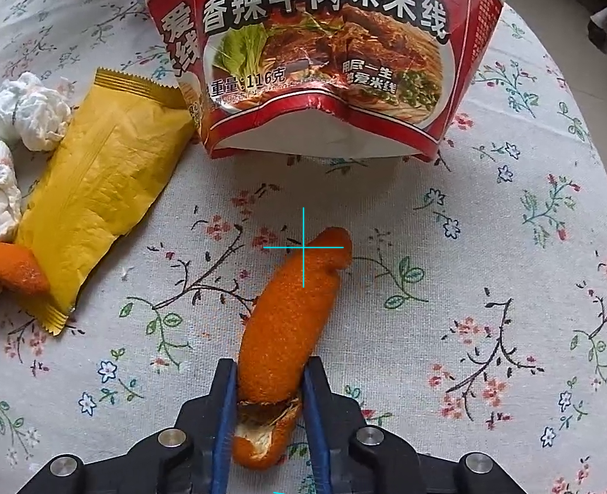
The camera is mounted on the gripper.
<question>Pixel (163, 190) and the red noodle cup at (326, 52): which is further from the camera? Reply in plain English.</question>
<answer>Pixel (163, 190) sits farther back.</answer>
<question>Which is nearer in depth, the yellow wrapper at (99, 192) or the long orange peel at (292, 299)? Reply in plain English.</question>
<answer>The long orange peel is nearer.</answer>
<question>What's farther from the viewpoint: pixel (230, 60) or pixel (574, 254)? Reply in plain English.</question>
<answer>Pixel (574, 254), I'd say.</answer>
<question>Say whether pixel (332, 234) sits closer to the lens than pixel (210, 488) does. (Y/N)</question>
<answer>N</answer>
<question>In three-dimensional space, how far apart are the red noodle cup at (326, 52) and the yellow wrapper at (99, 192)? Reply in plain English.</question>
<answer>Approximately 11 cm.</answer>
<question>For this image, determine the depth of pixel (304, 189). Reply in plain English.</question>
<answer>It's about 15 cm away.</answer>
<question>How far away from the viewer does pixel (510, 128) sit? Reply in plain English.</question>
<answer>Close to 16 cm.</answer>
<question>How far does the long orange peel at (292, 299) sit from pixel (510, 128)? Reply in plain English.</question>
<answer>Just about 15 cm.</answer>
